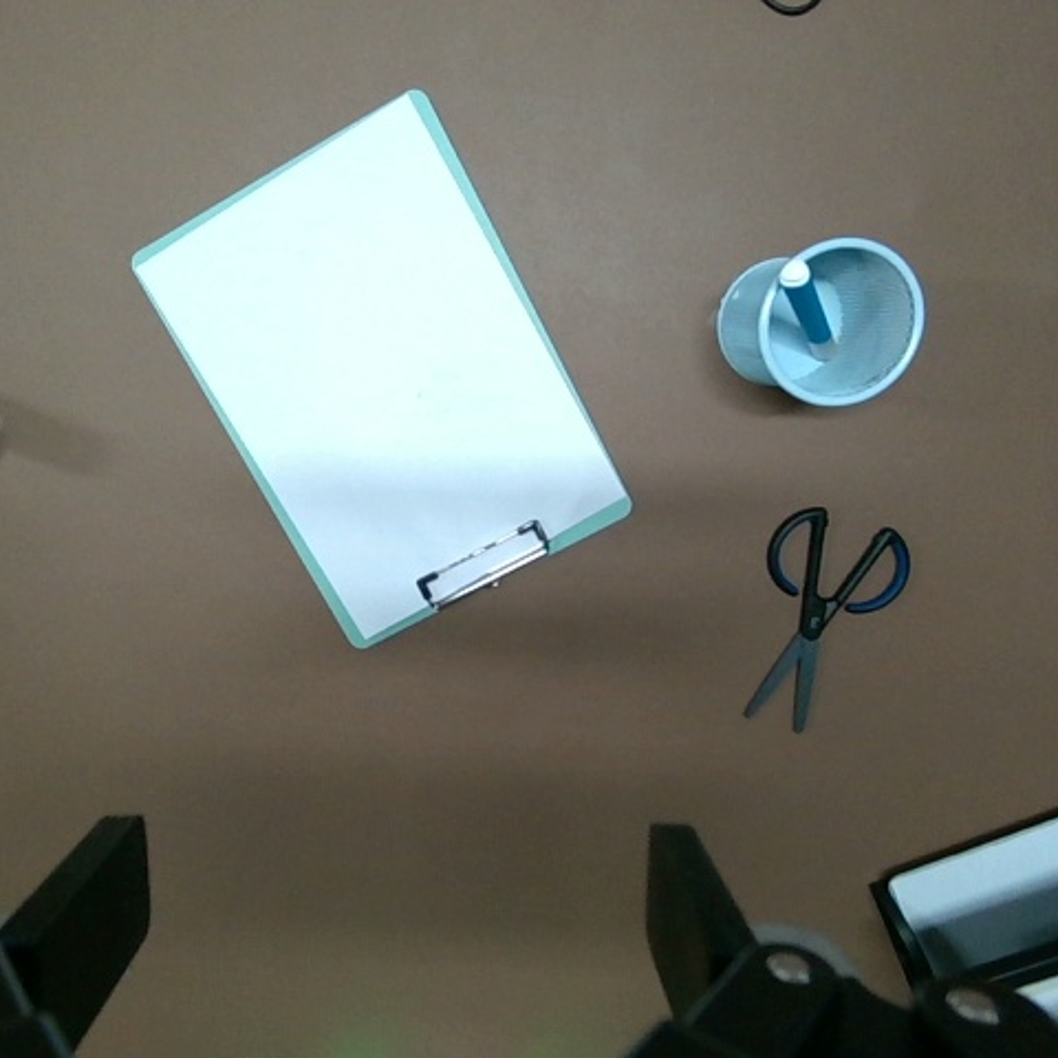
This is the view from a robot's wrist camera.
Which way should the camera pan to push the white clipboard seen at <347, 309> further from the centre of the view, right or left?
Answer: Right.
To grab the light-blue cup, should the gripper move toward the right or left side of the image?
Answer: Right.
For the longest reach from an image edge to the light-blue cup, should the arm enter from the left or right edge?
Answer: Left.
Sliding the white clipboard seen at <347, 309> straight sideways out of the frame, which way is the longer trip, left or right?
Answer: Right.
